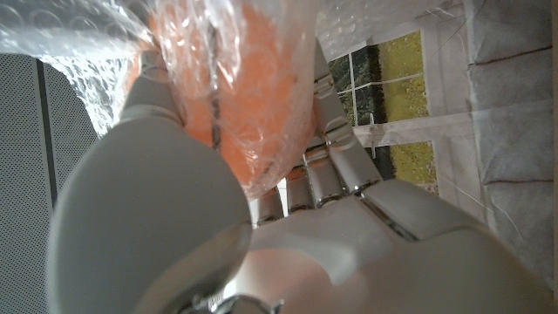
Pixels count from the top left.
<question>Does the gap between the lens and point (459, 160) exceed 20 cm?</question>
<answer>yes</answer>
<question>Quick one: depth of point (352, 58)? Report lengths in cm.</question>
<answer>roughly 42.1 cm</answer>
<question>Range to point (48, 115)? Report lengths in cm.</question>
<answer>roughly 81.0 cm</answer>
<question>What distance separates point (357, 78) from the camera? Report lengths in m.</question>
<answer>roughly 0.413 m</answer>
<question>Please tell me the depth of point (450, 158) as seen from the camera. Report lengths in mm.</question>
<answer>roughly 344 mm</answer>
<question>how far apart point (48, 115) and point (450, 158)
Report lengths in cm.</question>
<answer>roughly 134.9 cm</answer>
